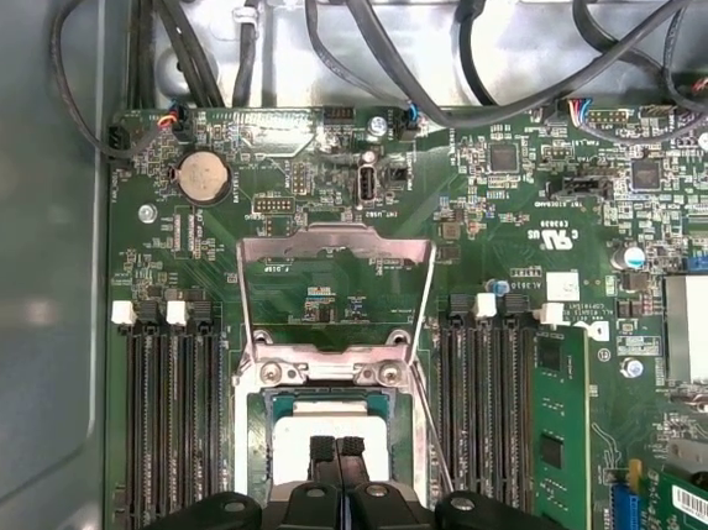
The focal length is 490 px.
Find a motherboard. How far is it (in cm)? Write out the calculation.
Pixel: (303, 255)
Edges: (108, 332), (698, 332)
Span in the image = 698 - 108 = 590 px
Real span: about 22.9 cm
Distance = focal length * real span / span in the image = 490 * 22.9 / 590 = 19.0 cm
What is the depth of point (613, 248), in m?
0.20
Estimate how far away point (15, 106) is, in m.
0.14
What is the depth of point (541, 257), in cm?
19.8
